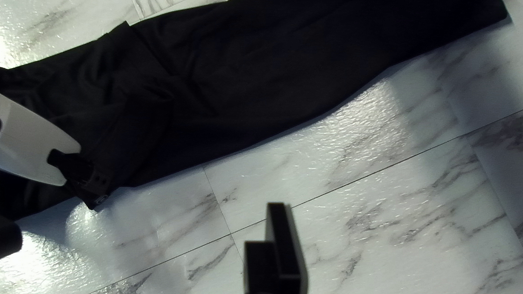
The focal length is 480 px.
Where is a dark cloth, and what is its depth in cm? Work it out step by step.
Pixel: (204, 79)
Edge pixels: (229, 1), (270, 136)
Size in pixels = √((270 − 229)² + (136 − 1)²) = 141 px
Real size ≈ 18.4 cm
Distance from the camera = focal length × real size ÷ size in pixels = 480 × 18.4 ÷ 141 = 62.6 cm
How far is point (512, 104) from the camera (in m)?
0.570
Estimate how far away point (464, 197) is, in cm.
56.2
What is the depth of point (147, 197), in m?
0.594
